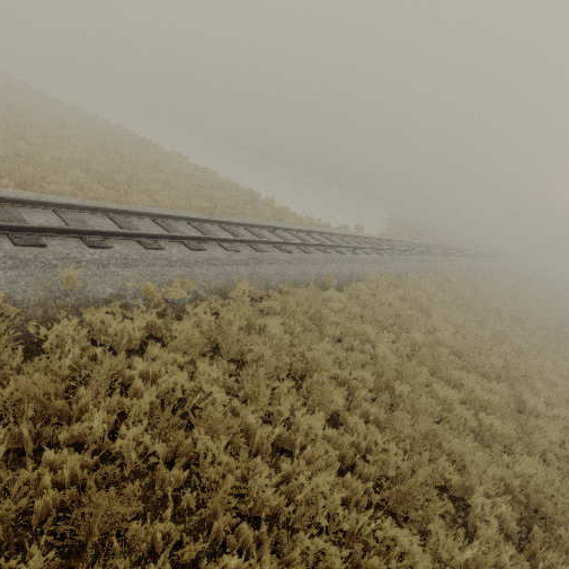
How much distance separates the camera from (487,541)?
4637mm

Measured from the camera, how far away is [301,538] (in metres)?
3.63

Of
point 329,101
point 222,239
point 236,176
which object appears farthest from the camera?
point 329,101

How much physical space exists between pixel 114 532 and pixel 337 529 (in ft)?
7.80

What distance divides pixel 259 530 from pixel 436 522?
7.09 ft

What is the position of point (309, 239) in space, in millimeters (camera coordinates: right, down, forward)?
(1055, -1874, 15282)

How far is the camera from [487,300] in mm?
17491

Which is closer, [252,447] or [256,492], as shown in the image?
[256,492]

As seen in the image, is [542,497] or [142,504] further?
[542,497]

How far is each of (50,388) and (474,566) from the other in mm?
5342

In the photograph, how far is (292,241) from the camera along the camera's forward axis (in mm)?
12805

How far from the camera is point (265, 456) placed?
478 centimetres

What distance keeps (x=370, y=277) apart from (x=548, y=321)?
37.5 ft

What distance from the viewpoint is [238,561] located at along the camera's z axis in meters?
3.29

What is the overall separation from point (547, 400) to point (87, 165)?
17476 mm

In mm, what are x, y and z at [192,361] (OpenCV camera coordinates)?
(-1570, 1314, 6100)

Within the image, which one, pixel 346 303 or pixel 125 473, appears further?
pixel 346 303

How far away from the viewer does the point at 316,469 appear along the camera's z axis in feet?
15.4

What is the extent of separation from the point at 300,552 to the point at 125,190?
13423 millimetres

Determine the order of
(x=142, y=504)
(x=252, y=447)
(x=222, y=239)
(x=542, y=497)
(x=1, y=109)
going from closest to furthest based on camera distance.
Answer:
(x=142, y=504), (x=252, y=447), (x=542, y=497), (x=222, y=239), (x=1, y=109)
